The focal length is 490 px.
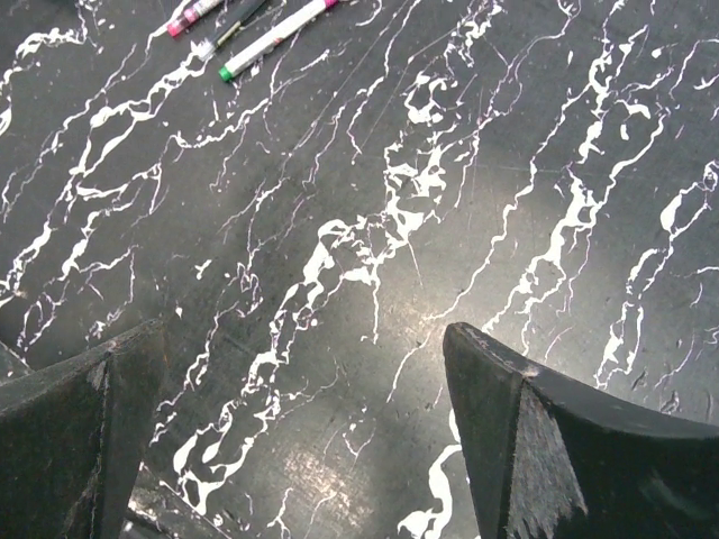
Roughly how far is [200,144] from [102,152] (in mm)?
81

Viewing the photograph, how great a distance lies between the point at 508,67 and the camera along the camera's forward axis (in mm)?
367

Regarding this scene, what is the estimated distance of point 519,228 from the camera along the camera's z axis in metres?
0.34

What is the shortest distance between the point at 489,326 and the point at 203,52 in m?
0.30

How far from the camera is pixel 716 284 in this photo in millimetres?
322

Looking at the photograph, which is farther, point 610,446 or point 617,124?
point 617,124

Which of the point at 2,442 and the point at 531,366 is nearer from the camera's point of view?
the point at 2,442

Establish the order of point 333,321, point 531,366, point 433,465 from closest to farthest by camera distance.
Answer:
point 531,366 < point 433,465 < point 333,321

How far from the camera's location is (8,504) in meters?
0.07

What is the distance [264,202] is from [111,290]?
0.13 m

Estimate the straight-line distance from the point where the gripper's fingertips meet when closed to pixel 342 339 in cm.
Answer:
18.2

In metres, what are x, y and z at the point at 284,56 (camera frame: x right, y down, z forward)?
(-0.060, -0.168, 0.382)

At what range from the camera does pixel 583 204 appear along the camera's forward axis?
33.9 centimetres

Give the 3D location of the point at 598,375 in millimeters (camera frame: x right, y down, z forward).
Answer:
(149, 67, 313)

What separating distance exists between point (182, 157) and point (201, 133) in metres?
0.02

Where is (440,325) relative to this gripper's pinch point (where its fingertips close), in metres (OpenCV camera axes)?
(0.070, 0.018, 0.178)

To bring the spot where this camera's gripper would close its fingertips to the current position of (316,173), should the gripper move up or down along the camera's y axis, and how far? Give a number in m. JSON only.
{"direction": "up", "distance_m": 0.090}

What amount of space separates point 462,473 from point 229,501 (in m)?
0.15

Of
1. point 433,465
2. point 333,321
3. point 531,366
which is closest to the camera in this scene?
point 531,366

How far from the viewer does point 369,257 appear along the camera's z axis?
1.115ft

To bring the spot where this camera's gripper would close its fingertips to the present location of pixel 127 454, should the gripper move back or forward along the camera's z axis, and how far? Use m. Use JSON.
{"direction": "back", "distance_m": 0.034}

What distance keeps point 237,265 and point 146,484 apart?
16.0 cm

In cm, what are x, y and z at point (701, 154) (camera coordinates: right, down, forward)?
(23.1, -7.8, 34.2)

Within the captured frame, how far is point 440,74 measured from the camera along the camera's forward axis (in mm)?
369

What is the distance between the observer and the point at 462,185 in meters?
0.35

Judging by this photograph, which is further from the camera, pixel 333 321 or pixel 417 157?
pixel 417 157

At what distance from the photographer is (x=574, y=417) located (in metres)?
0.08
